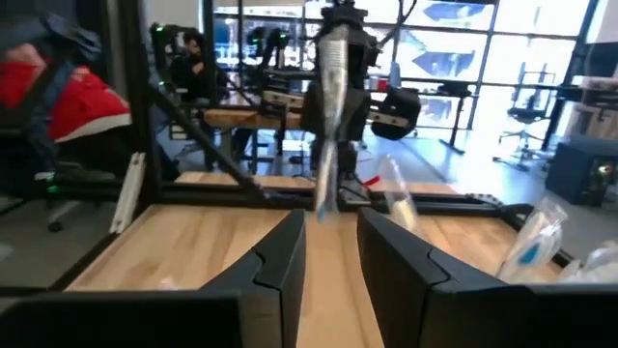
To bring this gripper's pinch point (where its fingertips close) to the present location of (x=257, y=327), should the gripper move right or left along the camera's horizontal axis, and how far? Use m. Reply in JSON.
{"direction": "left", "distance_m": 0.017}

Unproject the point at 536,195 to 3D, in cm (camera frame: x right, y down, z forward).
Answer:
(206.5, 22.2, 281.2)

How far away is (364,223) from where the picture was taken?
0.10m

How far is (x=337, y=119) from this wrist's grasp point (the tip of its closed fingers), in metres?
0.21

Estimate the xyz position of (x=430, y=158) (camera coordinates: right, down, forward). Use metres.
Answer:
(1.431, -0.152, 3.664)

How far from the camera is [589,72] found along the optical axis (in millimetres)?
3184

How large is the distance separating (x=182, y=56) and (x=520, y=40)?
13.615ft

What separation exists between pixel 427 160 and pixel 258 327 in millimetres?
3802

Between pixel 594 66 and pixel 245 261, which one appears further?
pixel 594 66

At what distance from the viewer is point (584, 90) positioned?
3.16 metres

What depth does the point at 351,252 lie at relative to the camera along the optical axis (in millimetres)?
508

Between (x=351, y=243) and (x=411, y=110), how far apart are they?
26.4 cm

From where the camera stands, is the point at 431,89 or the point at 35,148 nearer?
the point at 35,148

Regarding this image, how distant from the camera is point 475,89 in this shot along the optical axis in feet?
13.87

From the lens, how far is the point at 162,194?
620 millimetres

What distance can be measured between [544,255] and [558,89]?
4339 millimetres

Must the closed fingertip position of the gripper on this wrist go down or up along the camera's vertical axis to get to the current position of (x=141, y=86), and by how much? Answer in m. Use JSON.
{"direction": "up", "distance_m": 0.165}

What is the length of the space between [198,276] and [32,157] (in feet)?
1.48

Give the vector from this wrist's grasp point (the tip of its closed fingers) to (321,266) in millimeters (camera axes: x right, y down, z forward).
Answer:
(10, 124, 362)

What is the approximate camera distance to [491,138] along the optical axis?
4.14 metres

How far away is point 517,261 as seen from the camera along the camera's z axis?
0.826 ft

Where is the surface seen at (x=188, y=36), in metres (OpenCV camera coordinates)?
(-0.814, -0.925, 2.152)

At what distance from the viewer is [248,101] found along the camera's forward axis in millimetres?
1717

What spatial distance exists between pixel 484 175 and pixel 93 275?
11.580 ft

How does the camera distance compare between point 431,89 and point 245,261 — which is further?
point 431,89

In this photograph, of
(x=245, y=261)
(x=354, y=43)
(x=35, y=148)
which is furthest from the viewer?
(x=35, y=148)

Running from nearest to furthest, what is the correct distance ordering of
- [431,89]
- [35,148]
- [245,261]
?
[245,261], [35,148], [431,89]
